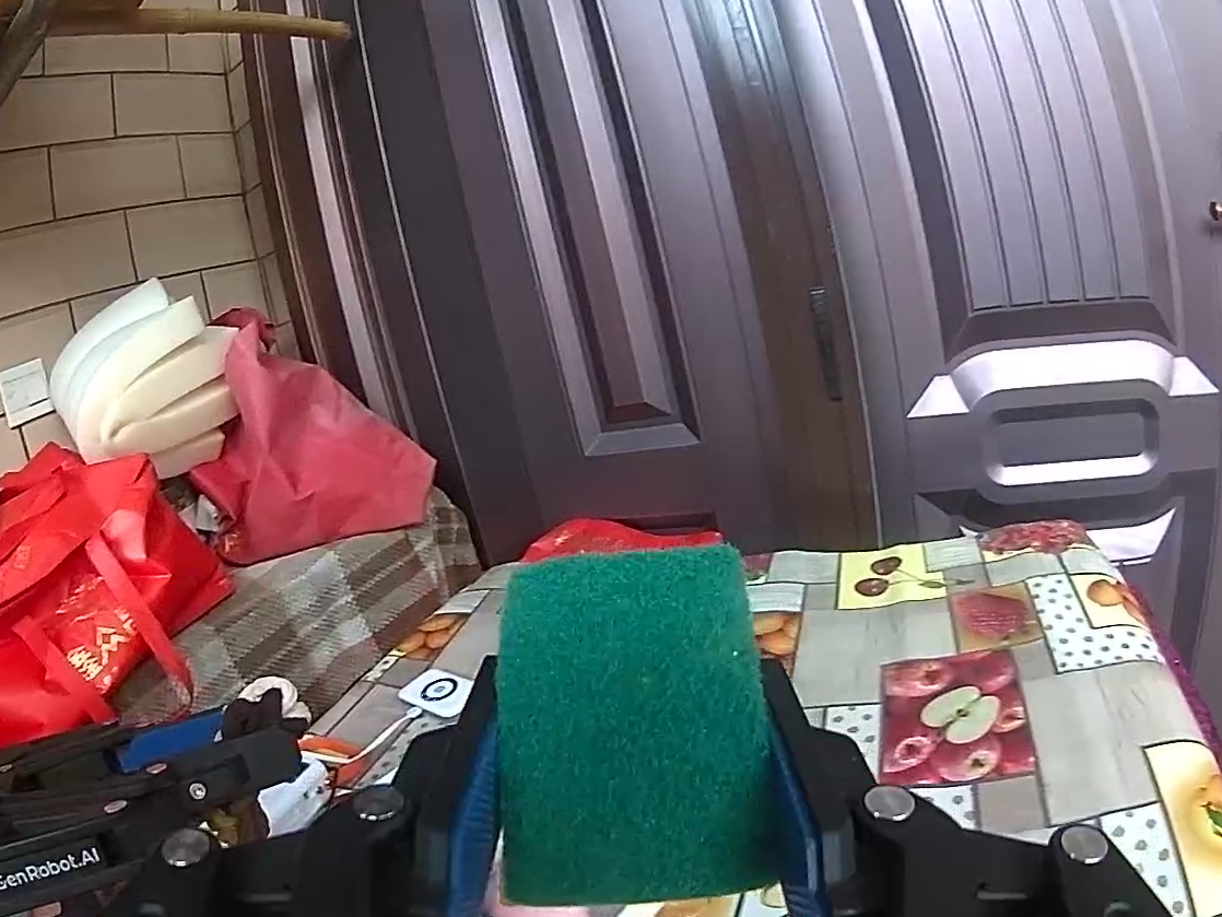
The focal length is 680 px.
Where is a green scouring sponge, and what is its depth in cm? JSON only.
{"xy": [634, 725], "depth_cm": 9.4}
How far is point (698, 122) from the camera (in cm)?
85.7
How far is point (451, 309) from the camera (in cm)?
104.4
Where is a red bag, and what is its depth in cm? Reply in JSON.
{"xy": [93, 567], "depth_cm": 54.3}
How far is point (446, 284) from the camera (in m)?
1.031
